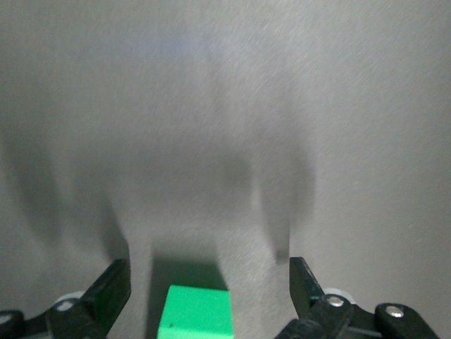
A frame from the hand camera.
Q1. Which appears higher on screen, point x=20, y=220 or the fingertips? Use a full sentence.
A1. In the picture, point x=20, y=220 appears higher than the fingertips.

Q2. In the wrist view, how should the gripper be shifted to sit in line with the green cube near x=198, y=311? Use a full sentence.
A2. You point straight at the green cube near x=198, y=311 after moving 4 mm to the left and 5 mm down.

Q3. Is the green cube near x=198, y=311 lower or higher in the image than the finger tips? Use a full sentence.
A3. In the image, the green cube near x=198, y=311 appears lower than the finger tips.

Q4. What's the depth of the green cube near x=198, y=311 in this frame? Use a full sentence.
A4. Judging by eye, the green cube near x=198, y=311 is 137 mm from the camera.

